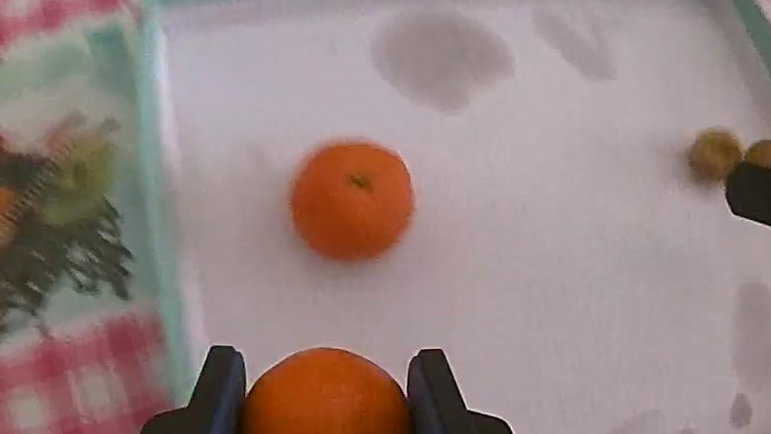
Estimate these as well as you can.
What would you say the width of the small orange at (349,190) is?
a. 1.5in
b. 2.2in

a

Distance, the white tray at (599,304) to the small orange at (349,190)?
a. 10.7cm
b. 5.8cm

a

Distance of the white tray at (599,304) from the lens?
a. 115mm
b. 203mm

b

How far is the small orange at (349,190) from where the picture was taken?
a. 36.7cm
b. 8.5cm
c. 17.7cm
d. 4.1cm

c

